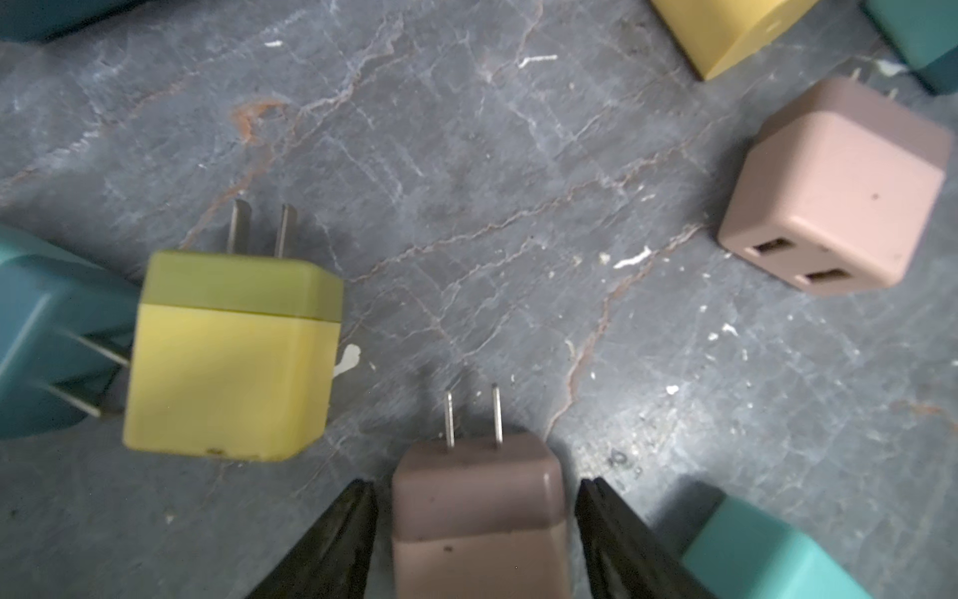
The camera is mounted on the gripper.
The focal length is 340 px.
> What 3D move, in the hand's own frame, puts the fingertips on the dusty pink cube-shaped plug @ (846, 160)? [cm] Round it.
right by 10 cm, up by 8 cm and forward by 4 cm
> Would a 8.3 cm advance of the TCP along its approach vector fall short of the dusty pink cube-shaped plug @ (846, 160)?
no
